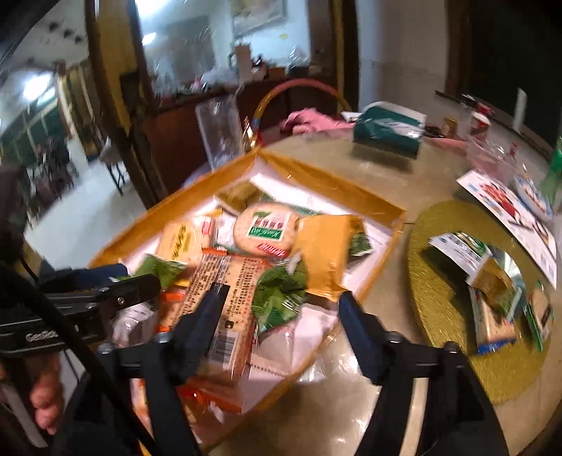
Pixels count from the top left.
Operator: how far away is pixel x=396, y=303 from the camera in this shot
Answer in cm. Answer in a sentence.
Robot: Looking through the camera, pixel x=396, y=303 is about 20.4 cm away.
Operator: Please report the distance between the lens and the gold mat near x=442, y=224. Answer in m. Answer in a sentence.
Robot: From the viewpoint of this photo, the gold mat near x=442, y=224 is 0.244 m away.
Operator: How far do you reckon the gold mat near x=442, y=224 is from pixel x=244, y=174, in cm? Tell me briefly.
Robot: Straight-line distance, the gold mat near x=442, y=224 to pixel x=244, y=174: 29.8 cm.
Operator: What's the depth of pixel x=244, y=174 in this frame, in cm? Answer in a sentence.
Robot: Pixel x=244, y=174 has a depth from the camera of 30.4 cm.
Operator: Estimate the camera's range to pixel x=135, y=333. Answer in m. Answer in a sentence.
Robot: Looking through the camera, pixel x=135, y=333 is about 0.136 m away.
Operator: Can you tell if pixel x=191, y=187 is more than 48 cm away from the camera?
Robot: no
